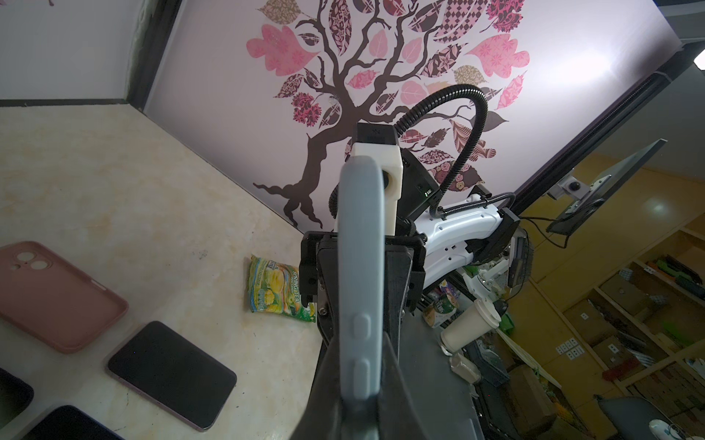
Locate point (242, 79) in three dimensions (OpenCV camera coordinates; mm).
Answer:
(-310, -332, 670)

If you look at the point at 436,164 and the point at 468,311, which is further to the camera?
the point at 468,311

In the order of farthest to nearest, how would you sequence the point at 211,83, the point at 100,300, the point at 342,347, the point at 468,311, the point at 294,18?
the point at 468,311, the point at 211,83, the point at 294,18, the point at 100,300, the point at 342,347

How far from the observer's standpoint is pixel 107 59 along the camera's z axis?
23.29 inches

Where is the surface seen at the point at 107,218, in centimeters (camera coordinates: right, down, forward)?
(-41.6, 1.4, 41.0)

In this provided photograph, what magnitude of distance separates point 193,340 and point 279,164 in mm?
492

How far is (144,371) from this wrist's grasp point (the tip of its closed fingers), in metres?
0.364

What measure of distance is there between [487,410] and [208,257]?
2.779 ft

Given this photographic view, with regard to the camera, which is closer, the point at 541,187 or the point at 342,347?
the point at 342,347

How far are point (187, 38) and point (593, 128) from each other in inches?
42.51

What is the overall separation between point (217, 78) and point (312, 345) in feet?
2.246

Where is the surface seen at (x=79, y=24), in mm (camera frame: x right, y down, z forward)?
(-574, -358, 509)

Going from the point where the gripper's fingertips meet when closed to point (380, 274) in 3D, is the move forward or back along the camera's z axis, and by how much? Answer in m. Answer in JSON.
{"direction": "back", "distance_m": 0.033}

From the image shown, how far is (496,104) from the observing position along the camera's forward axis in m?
0.646

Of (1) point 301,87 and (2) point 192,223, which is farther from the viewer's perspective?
(1) point 301,87

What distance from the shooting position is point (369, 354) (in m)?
0.062

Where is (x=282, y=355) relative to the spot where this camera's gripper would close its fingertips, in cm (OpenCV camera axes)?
(-13.2, 19.4, 34.7)

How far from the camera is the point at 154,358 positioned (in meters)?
0.319

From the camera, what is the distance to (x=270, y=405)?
1.228 ft

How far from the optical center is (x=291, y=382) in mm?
419

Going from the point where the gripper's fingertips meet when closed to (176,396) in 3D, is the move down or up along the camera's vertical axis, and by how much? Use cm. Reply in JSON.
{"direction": "down", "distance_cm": 16.9}

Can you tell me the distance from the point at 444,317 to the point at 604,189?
1.714 ft

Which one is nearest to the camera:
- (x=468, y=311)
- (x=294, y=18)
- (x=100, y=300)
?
(x=100, y=300)

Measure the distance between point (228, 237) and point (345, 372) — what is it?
56.2 centimetres

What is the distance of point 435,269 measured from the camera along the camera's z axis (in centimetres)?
47.5

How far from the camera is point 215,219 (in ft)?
1.844

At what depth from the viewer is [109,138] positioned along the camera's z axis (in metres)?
0.527
